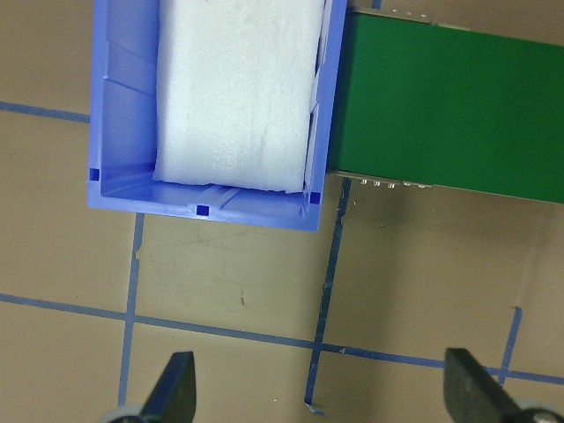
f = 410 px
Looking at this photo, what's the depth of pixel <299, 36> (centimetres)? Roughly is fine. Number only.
42

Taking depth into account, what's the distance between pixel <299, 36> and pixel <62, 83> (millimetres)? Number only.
277

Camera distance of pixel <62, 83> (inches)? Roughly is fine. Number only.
18

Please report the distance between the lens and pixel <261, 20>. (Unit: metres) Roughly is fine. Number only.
0.42

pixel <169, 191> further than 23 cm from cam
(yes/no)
yes

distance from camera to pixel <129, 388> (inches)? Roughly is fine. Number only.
21

